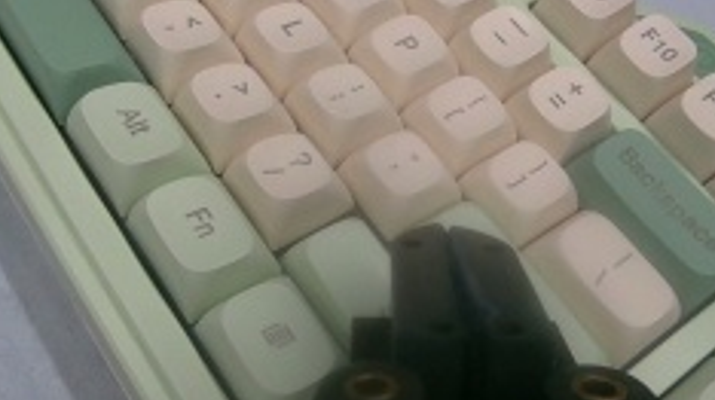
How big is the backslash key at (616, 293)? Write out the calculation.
True span ≈ 2.6 cm
Edge pixels: (559, 227), (655, 339)
Span in the image = √((655 - 559)² + (339 - 227)²) = 148 px
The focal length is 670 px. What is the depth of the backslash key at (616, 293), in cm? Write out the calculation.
Distance from the camera = focal length × true span / span in the image = 670 × 2.6 / 148 = 11.8 cm
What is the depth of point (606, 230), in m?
0.121
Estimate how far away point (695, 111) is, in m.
0.136
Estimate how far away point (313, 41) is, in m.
0.131
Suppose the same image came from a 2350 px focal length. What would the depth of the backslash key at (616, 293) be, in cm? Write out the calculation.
Distance from the camera = focal length × true span / span in the image = 2350 × 2.6 / 148 = 41.3 cm
